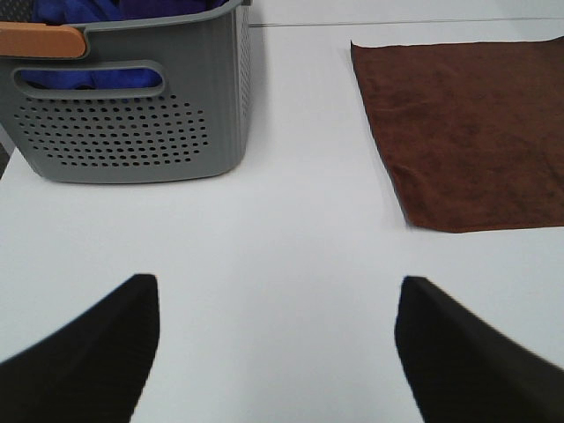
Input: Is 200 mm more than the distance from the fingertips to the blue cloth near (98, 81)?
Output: No
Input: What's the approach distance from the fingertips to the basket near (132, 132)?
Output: The basket near (132, 132) is 30.1 cm ahead.
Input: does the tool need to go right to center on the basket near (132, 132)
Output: No
